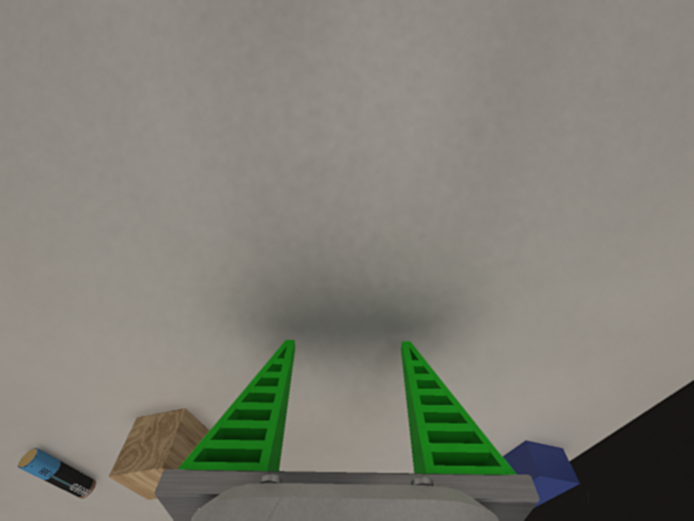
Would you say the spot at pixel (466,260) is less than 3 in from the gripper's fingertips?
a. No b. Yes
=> b
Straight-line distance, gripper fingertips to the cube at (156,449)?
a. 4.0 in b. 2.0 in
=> a
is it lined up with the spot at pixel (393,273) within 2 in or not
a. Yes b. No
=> a
